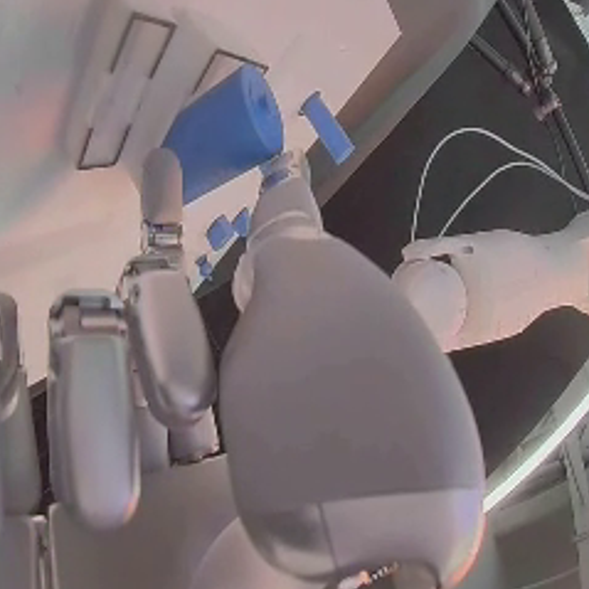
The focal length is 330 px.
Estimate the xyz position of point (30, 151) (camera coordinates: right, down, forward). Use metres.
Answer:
(-0.093, -0.041, 0.089)

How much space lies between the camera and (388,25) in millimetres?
239

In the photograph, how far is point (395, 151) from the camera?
2.254 ft

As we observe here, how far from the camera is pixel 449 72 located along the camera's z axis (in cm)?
60.6

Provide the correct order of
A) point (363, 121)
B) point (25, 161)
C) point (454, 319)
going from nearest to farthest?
point (25, 161)
point (454, 319)
point (363, 121)

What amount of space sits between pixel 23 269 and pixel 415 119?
71.6 cm

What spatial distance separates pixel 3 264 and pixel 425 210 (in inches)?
28.86

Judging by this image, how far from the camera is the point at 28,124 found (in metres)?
0.081

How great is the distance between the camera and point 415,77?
18.17 inches

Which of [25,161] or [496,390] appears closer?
[25,161]

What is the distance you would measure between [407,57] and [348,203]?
396 millimetres

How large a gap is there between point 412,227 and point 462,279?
364mm

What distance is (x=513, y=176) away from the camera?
2.047 ft

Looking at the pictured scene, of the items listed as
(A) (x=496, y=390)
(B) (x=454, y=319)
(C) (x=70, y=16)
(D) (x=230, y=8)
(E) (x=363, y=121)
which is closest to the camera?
(C) (x=70, y=16)

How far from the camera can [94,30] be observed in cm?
7.7

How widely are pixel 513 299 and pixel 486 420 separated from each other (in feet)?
2.733

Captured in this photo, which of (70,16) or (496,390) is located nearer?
(70,16)

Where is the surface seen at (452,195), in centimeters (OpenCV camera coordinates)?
(34.4, -16.1, 67.6)

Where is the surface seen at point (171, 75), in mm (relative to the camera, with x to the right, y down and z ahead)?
(-41, -62, 101)

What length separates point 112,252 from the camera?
0.194 metres

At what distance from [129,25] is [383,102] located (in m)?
0.431

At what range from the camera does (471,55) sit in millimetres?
583
